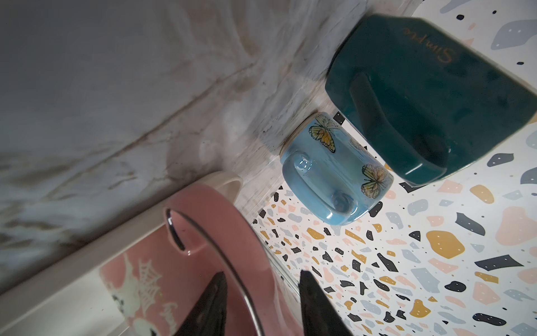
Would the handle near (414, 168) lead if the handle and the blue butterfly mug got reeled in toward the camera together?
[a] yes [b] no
a
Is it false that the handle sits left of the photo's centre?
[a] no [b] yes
b
